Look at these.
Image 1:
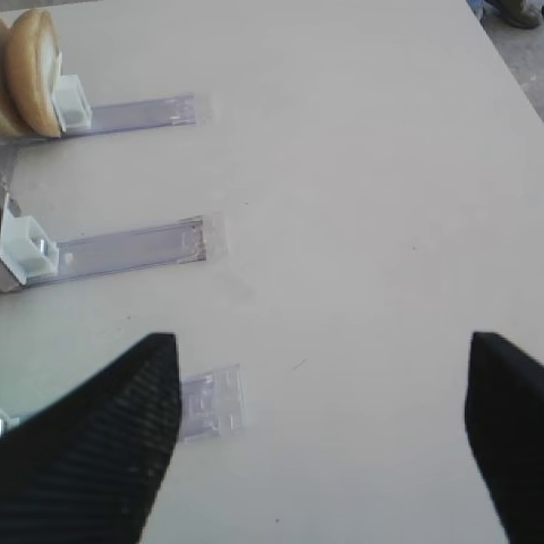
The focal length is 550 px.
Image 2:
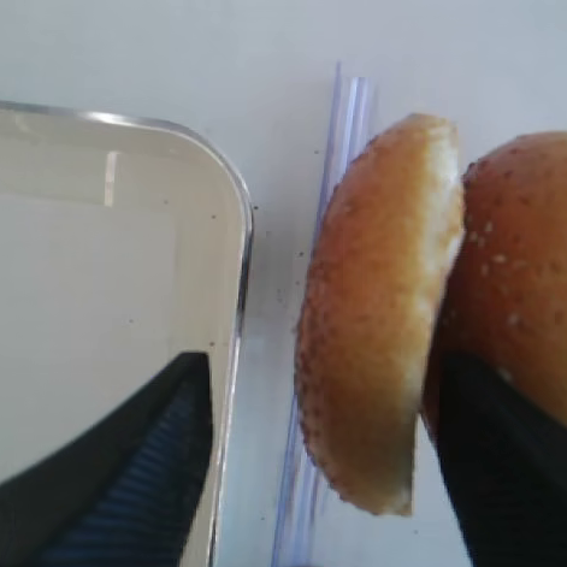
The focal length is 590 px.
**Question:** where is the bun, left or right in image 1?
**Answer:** Left

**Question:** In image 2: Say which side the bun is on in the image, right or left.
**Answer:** Right

